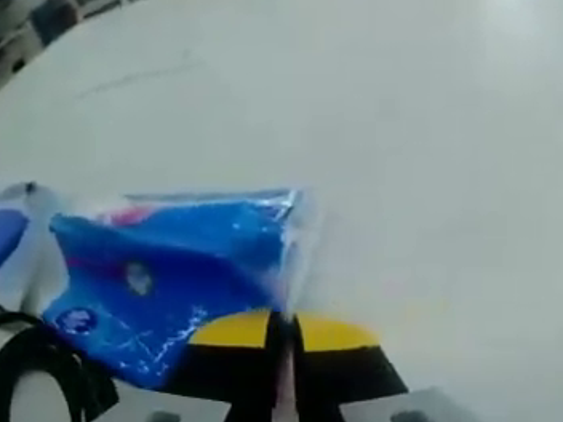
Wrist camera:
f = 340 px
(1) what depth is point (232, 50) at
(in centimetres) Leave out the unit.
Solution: 35.5
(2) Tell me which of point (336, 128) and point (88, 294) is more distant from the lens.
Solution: point (336, 128)
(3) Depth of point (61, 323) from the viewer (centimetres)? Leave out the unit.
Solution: 14.0
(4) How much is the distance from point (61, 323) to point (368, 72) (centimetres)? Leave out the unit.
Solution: 28.1
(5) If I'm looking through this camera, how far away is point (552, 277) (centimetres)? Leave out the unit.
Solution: 12.1
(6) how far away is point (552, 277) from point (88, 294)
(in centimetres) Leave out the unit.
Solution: 22.1
